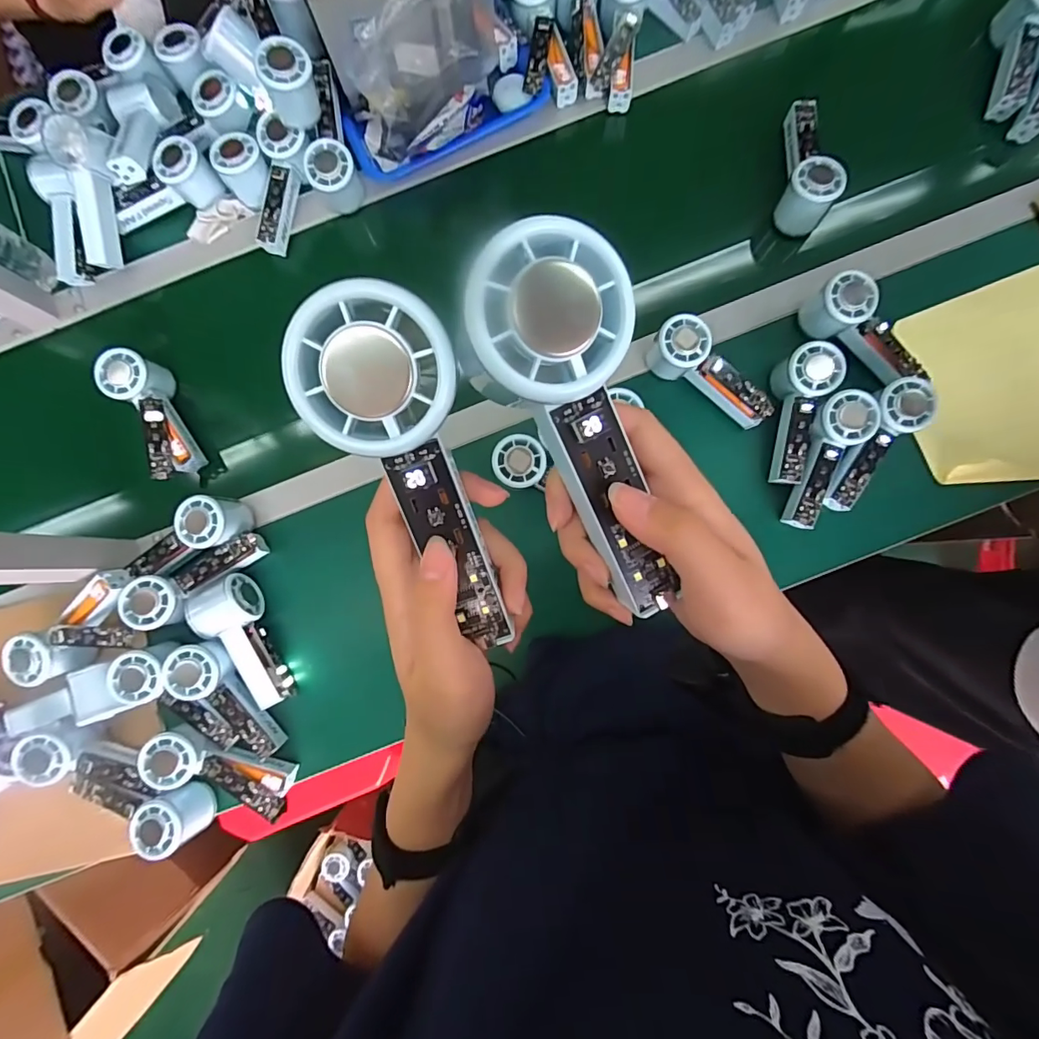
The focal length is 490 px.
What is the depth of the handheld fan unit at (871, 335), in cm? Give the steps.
Endpoints: (828, 280), (887, 385)
Physical size: about 13.5 cm
Size in pixels = sqrt((887 - 828)^2 + (385 - 280)^2) = 120 px
Depth = focal length * physical size / size in pixels = 490 * 13.5 / 120 = 55.1 cm
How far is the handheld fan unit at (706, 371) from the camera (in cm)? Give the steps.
Endpoints: (663, 324), (752, 429)
Physical size: about 15.7 cm
Size in pixels = sqrt((752 - 663)^2 + (429 - 324)^2) = 138 px
Depth = focal length * physical size / size in pixels = 490 * 15.7 / 138 = 55.7 cm
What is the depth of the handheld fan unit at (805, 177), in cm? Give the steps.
Endpoints: (813, 98), (797, 238)
Physical size: about 16.6 cm
Size in pixels = sqrt((813 - 797)^2 + (238 - 98)^2) = 141 px
Depth = focal length * physical size / size in pixels = 490 * 16.6 / 141 = 57.7 cm
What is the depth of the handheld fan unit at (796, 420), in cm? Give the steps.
Endpoints: (829, 342), (768, 482)
Physical size: about 17.3 cm
Size in pixels = sqrt((829 - 768)^2 + (482 - 342)^2) = 153 px
Depth = focal length * physical size / size in pixels = 490 * 17.3 / 153 = 55.4 cm
